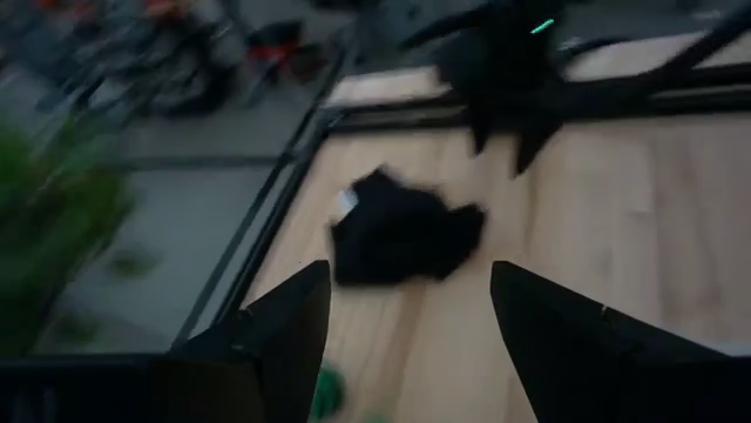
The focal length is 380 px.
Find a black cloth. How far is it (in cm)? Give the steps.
Location: (403, 239)
Edges: (386, 283), (422, 189)
Apparent size = √((422 - 386)² + (283 - 189)²) = 101 px
Actual size ≈ 13.2 cm
Depth = focal length · actual size / apparent size = 380 · 13.2 / 101 = 49.7 cm
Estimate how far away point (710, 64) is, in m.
0.527
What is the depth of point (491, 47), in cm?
31.1
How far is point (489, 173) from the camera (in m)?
0.562
